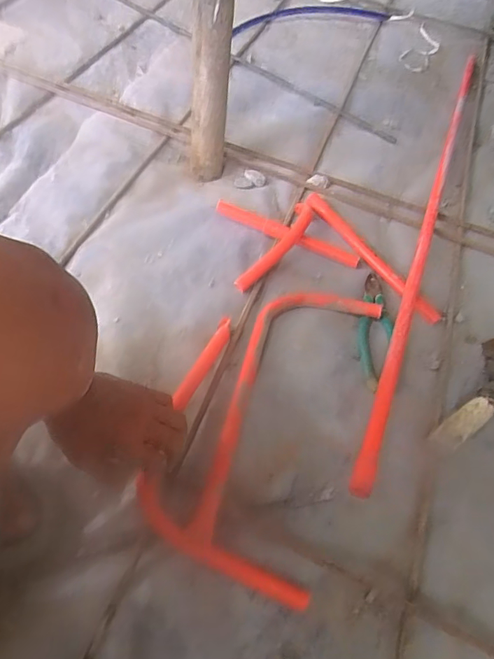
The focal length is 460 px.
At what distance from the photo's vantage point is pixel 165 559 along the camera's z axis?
494 millimetres

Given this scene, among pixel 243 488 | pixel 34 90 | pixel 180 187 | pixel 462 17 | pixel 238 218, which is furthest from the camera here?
pixel 462 17

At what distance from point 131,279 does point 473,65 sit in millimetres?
1112

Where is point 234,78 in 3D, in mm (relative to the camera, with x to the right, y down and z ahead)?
(-31, -595, 1100)

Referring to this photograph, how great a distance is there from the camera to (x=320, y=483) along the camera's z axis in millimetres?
556

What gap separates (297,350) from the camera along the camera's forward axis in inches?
25.88

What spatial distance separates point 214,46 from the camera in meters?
0.693

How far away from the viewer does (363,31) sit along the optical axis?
1.316 meters

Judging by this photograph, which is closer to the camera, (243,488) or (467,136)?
(243,488)

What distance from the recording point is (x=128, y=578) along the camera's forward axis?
19.31 inches

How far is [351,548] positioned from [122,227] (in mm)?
608

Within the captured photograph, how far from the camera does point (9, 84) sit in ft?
3.295

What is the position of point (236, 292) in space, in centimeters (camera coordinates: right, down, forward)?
(-1.7, -5.7, 71.6)

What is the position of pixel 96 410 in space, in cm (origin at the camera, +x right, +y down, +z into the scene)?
(-14.9, 8.0, 45.7)

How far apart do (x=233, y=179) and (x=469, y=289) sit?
0.466 meters

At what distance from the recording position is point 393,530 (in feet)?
1.723

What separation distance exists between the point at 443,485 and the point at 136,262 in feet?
1.779

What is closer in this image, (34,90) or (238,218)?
(238,218)

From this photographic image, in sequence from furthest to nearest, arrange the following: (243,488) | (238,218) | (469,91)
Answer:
1. (469,91)
2. (238,218)
3. (243,488)

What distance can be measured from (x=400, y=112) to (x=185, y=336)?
0.794 metres

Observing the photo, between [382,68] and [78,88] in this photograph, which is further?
[382,68]

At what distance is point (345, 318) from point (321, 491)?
267 mm

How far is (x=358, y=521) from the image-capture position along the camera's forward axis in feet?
1.743
